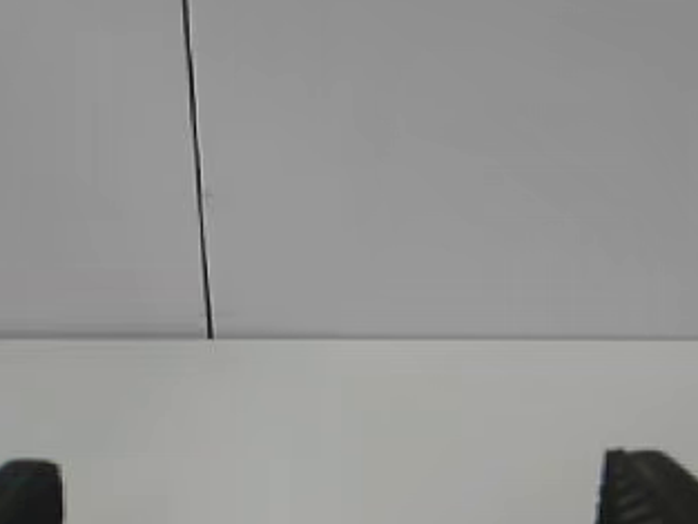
Give me the range from the camera to the spot at x=438, y=168.
=> It's 68.6 centimetres away.
Identify the one closer to the camera: the spot at x=175, y=386 or the spot at x=629, y=520.
=> That would be the spot at x=629, y=520.
the camera and the spot at x=420, y=226 less than 60 centimetres apart?
=> no
Looking at this photo, what's the depth of the spot at x=322, y=161?
=> Depth: 68.6 centimetres.
Need depth of the spot at x=456, y=219 from the camera.
=> That's 70.4 centimetres.
How far away from the viewer does the spot at x=473, y=117 sit?
=> The camera is 66.8 centimetres from the spot at x=473, y=117.
